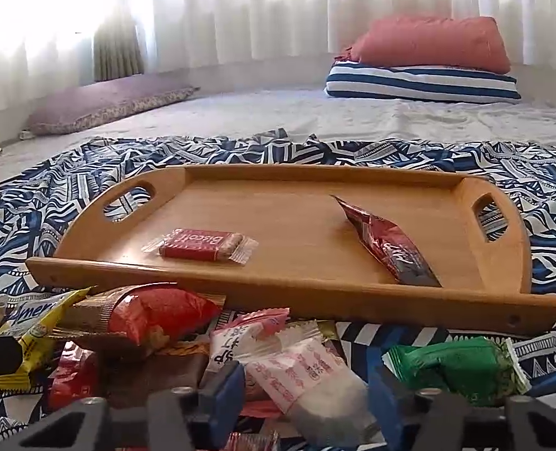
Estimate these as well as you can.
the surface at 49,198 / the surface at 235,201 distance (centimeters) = 27
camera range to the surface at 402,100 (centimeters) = 119
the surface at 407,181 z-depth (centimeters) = 44
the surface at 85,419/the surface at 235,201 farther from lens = surface at 235,201
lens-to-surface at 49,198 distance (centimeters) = 50
